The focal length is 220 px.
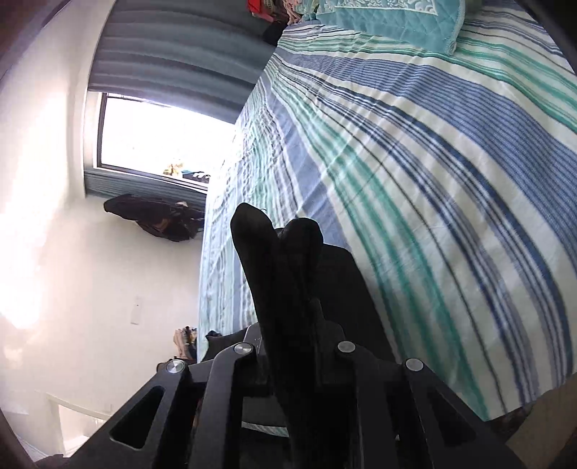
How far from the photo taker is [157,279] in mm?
2257

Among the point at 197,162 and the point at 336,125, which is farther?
the point at 197,162

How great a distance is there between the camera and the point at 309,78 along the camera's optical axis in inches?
17.58

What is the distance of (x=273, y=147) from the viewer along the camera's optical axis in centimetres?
56.0

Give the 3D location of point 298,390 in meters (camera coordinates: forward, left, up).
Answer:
(0.073, -0.003, -0.055)

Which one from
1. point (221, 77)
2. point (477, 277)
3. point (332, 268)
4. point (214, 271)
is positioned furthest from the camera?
point (221, 77)

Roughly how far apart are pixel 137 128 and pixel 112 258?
1.934 metres

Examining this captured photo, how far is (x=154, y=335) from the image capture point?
6.188 feet

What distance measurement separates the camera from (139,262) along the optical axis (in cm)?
221.9

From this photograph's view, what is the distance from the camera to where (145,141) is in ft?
8.408

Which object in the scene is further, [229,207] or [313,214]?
[229,207]

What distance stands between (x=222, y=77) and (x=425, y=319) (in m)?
2.448

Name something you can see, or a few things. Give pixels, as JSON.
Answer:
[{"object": "black pants", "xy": [277, 260]}, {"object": "teal pillow", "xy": [392, 18]}, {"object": "bright window", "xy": [162, 137]}]

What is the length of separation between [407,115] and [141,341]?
256.0 cm

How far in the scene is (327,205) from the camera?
0.272 meters

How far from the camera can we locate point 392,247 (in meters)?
0.170

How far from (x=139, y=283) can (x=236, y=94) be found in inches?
91.47

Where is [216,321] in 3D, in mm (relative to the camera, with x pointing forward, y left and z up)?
(653, 236, -232)
